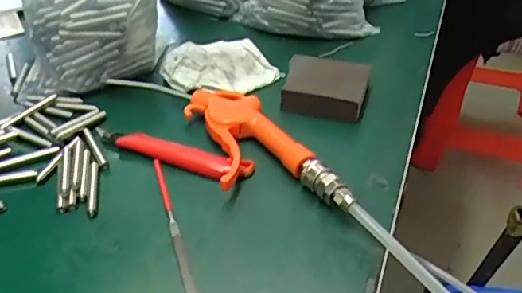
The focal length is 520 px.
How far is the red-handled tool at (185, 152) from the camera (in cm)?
44.2
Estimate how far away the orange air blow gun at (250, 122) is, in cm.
43.4
